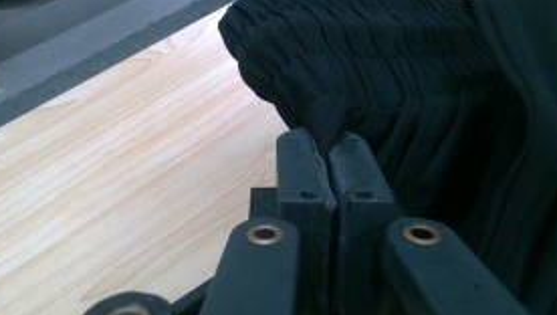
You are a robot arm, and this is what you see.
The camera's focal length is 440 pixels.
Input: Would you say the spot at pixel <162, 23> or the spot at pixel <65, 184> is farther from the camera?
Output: the spot at pixel <162, 23>
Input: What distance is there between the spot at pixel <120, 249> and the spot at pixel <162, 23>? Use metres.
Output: 1.27 metres
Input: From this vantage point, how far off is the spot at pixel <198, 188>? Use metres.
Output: 0.29 metres
